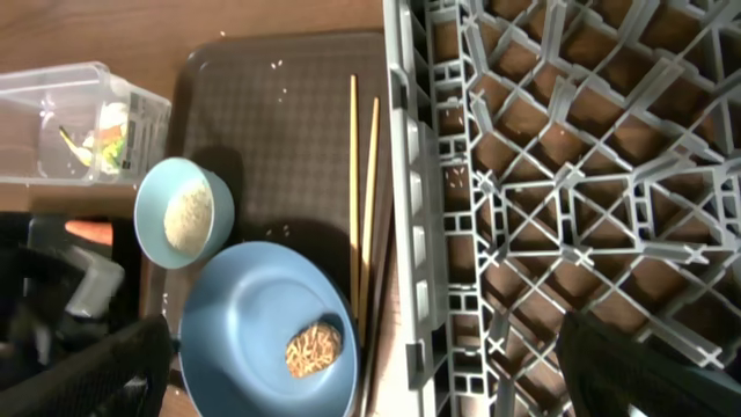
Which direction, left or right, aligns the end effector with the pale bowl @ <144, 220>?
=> left
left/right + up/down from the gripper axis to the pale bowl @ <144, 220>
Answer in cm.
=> 26.0cm left and 12.3cm down
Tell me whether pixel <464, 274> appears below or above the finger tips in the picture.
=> above
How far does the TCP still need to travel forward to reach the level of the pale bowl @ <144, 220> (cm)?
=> 31.2cm
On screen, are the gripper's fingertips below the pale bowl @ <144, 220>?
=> yes
